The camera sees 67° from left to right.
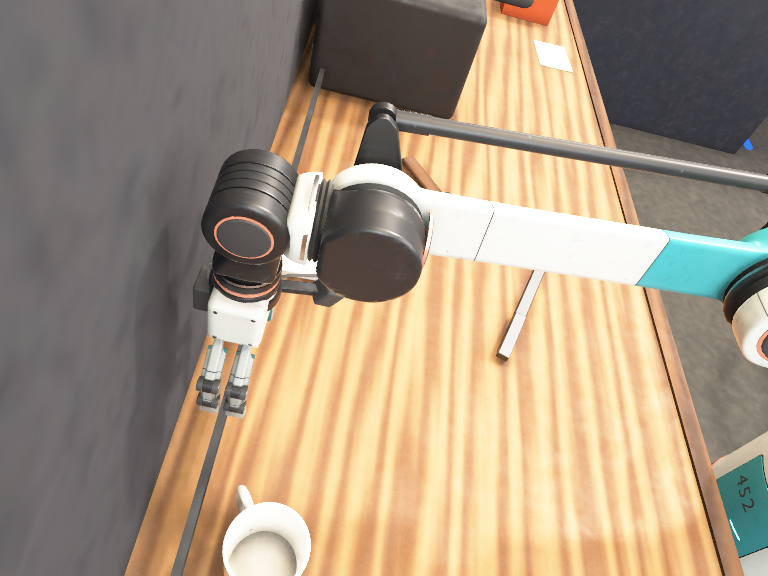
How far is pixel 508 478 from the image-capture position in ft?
2.64

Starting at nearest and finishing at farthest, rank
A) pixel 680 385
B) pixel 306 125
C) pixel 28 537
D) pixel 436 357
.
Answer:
pixel 28 537 < pixel 436 357 < pixel 680 385 < pixel 306 125

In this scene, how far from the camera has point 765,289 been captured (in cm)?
48.7

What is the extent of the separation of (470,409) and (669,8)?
2.79 meters

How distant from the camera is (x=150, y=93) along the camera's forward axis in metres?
0.40

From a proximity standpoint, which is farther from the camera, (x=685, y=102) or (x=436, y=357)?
(x=685, y=102)

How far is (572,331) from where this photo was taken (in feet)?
3.30

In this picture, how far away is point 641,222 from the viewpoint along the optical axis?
2.79 meters

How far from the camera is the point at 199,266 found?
0.69 meters

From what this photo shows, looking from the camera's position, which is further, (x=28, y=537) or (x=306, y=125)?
(x=306, y=125)

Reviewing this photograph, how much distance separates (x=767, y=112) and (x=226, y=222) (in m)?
3.66

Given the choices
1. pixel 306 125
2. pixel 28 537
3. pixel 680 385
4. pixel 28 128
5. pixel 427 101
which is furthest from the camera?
pixel 427 101

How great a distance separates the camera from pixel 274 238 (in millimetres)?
454

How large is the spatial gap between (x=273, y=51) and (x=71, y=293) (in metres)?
0.69

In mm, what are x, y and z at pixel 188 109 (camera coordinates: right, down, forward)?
(-172, -157, 506)

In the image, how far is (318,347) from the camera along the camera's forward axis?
34.29 inches

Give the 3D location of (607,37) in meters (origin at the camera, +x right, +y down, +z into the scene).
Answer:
(1.143, -1.281, 2.944)

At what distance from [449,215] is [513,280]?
0.59 m

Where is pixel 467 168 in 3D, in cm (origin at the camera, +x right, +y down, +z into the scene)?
(17.9, -25.6, 123.5)

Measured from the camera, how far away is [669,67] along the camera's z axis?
3.04 meters

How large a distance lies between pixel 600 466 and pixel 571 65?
1.23 m

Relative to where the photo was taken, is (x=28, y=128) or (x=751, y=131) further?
(x=751, y=131)

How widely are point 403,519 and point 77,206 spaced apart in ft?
1.88
